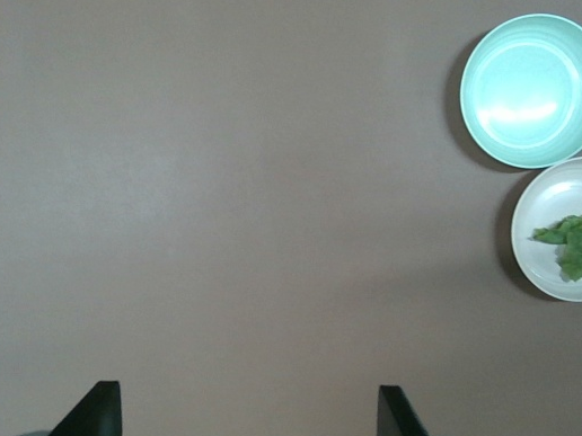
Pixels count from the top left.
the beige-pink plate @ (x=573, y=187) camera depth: 0.614 m
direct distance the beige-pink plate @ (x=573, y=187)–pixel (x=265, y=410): 0.535 m
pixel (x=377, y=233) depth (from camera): 0.616 m
